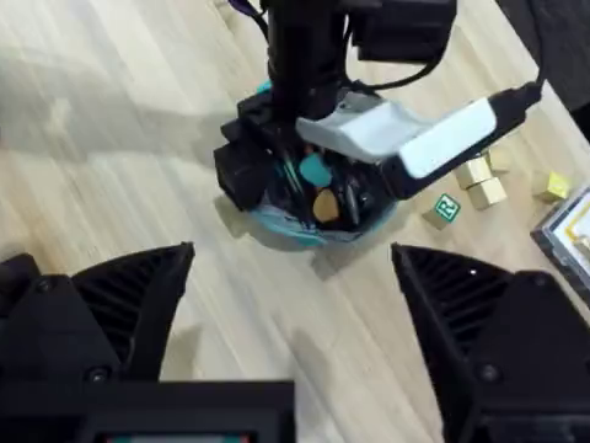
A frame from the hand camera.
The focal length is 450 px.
Give the 3D distance separating the surface at (553, 230) and the surface at (488, 159).
[1] 122 millimetres
[2] 60 millimetres
[3] 250 millimetres
[4] 510 millimetres
Answer:
1
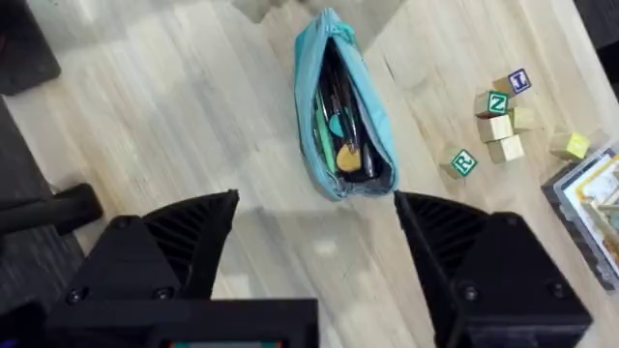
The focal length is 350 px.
Give the 3D distance separating the surface at (144, 105) and the surface at (578, 210).
[1] 589 millimetres
[2] 270 millimetres
[3] 1285 millimetres
[4] 124 millimetres
Answer:
1
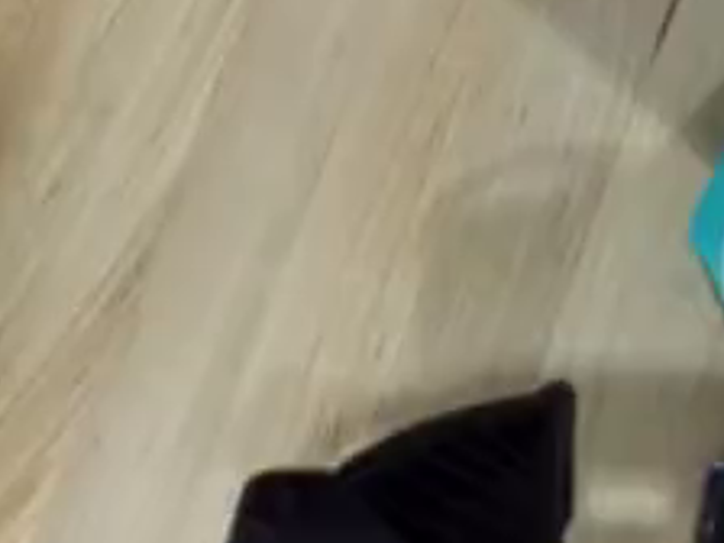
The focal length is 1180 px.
Give the 3D distance separating the surface at (179, 172) and the surface at (677, 117).
[1] 273 millimetres
[2] 167 millimetres
Answer:
2
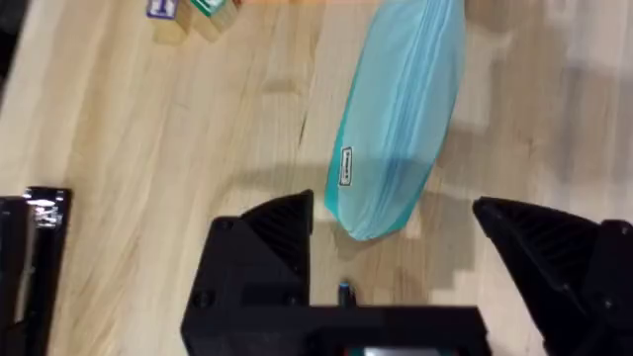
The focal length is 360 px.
Give the 3D distance separating the surface at (34, 138) and the surface at (554, 58).
[1] 265 millimetres
[2] 518 millimetres
Answer:
2
